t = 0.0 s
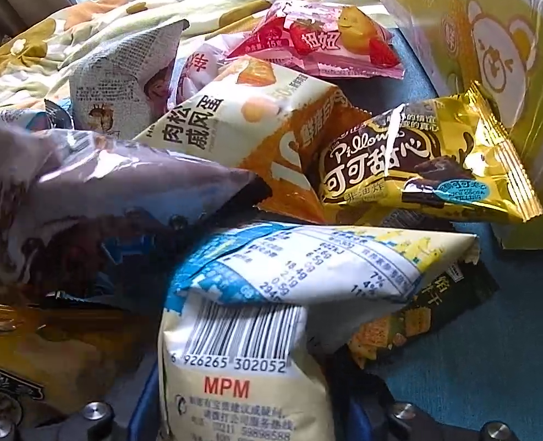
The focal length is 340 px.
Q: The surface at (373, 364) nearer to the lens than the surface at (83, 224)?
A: No.
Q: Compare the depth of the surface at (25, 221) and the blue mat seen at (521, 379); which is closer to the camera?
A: surface at (25, 221)
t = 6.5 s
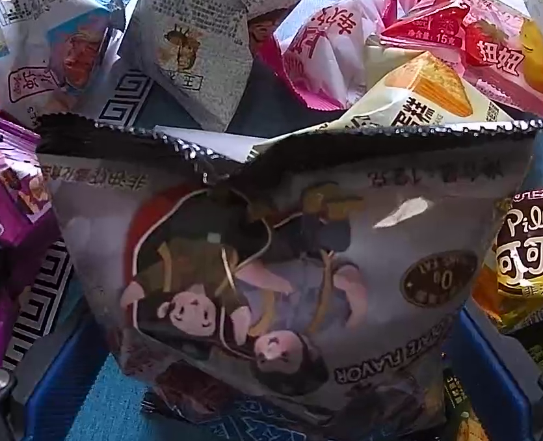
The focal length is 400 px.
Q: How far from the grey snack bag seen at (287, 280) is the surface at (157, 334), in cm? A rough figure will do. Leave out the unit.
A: 3
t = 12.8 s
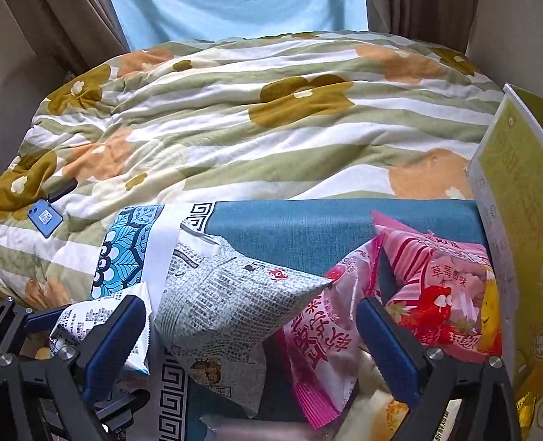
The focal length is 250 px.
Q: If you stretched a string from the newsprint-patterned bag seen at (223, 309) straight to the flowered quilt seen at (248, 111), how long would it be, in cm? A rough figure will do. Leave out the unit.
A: 57
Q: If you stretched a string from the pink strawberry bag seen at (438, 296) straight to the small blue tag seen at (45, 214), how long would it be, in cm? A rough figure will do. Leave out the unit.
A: 83
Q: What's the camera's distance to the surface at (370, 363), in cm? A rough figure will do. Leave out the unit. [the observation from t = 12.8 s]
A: 12
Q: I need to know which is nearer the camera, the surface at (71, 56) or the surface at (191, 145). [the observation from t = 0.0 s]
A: surface at (191, 145)
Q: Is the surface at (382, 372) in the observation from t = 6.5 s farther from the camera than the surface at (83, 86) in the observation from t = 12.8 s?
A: No.
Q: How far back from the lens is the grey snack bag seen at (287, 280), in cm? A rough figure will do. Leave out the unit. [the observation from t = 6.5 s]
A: 7
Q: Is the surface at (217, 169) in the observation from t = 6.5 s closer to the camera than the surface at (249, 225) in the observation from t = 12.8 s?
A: Yes.
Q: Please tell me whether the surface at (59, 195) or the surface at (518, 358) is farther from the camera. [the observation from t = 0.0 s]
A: surface at (518, 358)
